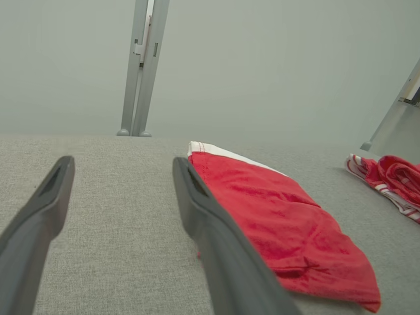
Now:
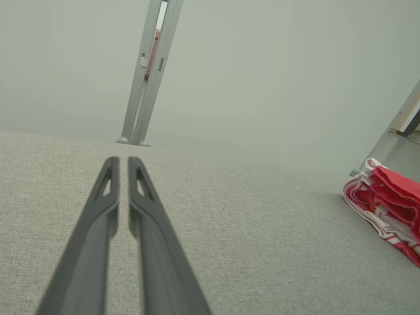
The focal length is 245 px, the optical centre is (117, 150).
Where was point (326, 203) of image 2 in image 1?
[341, 181]
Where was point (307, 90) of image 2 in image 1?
[311, 63]
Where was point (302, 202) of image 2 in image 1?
[316, 183]
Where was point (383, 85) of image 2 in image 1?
[390, 52]
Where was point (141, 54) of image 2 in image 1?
[133, 40]
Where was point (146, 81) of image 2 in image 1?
[141, 69]
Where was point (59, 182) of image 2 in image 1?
hidden
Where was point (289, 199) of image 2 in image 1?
[301, 181]
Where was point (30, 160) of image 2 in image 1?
[23, 161]
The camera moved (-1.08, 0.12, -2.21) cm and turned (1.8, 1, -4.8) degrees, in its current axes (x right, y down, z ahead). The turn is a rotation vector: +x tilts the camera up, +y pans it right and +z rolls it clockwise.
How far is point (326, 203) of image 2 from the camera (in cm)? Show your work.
Match in image 1: (341, 181)
Lens distortion: too large to triangulate
Estimated depth ≈ 41.0 cm
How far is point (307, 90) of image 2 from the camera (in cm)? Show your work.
Match in image 1: (311, 63)
Lens distortion: too large to triangulate
Estimated depth ≈ 78.1 cm
